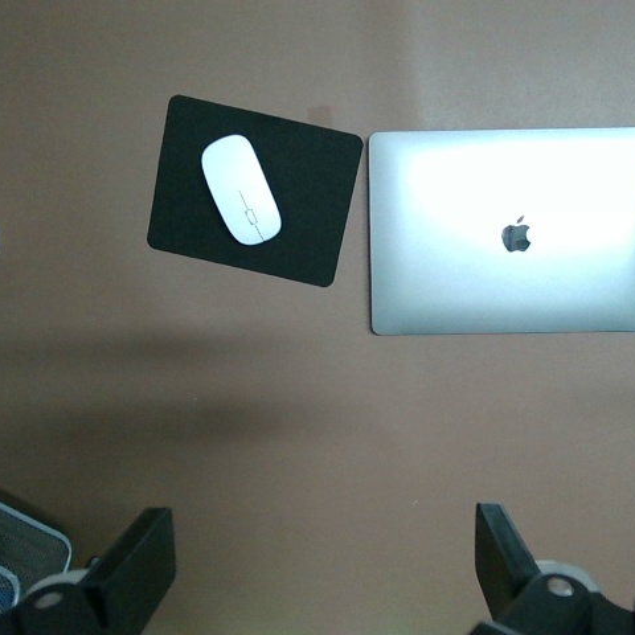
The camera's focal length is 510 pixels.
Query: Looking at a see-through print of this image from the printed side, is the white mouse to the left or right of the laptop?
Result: left
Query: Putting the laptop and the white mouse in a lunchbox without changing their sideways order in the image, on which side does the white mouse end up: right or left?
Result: left
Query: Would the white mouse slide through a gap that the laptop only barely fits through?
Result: yes
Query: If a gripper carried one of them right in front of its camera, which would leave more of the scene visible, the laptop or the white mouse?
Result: the white mouse
